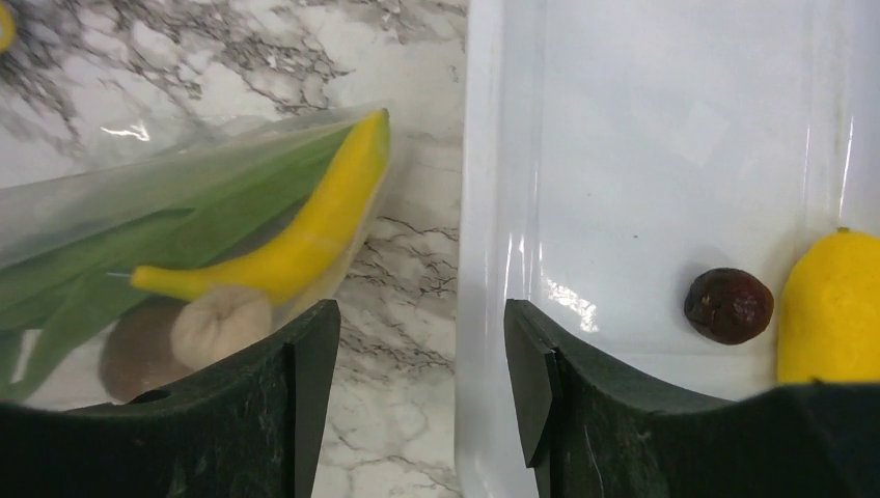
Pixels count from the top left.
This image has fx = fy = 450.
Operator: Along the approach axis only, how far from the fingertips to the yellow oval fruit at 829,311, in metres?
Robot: Close to 0.065 metres.
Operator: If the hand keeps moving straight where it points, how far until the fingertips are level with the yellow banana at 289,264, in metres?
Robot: 0.076 metres or so.
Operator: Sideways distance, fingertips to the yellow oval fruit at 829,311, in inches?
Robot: Close to 9.9 inches right.
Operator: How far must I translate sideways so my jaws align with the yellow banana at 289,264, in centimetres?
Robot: Probably 7.9 centimetres left.
